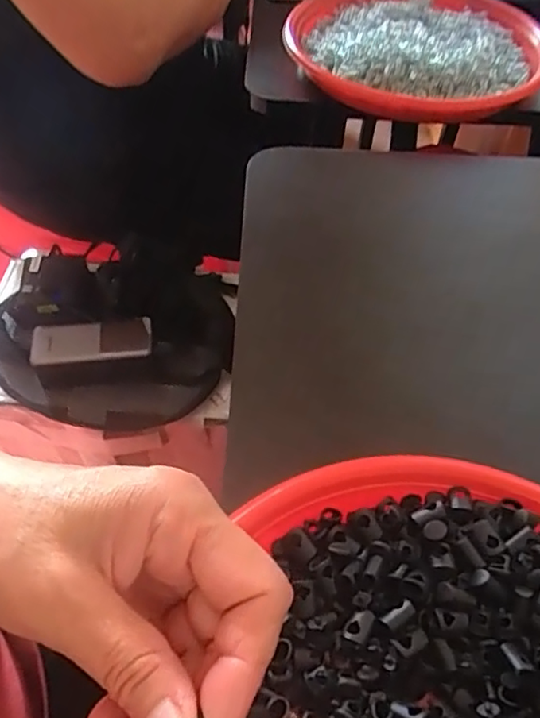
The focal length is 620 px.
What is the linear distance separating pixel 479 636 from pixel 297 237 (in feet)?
0.95

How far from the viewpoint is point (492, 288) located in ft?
1.37

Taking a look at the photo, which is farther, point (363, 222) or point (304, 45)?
point (304, 45)

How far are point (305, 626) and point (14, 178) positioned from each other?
67.9 centimetres

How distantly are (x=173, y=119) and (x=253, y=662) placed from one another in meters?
0.54

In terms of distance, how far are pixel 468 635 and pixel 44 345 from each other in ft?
1.79

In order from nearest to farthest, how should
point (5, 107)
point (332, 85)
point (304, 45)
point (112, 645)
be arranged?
point (112, 645) < point (332, 85) < point (304, 45) < point (5, 107)

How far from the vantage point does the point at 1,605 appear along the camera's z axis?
0.18 metres

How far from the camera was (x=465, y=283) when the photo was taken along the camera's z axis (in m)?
0.42

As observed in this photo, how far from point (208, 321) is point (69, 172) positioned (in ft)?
0.75

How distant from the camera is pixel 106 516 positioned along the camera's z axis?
0.18 metres

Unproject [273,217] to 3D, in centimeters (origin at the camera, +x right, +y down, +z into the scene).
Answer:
(0.3, -10.4, 45.7)

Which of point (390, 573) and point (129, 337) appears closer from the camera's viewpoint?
point (390, 573)

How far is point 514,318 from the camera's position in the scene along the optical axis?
41.3 centimetres

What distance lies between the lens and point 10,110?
67.3 centimetres

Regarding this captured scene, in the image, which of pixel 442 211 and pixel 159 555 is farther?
pixel 442 211

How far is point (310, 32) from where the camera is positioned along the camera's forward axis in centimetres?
60.2

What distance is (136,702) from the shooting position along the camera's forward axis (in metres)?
0.17

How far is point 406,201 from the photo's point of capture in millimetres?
456

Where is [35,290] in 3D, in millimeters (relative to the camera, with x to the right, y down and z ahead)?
(-273, -80, 724)

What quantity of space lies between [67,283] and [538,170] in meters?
0.51

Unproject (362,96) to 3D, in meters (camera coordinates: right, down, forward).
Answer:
(0.078, -0.222, 0.528)

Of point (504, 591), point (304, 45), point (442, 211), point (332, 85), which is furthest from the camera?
point (304, 45)
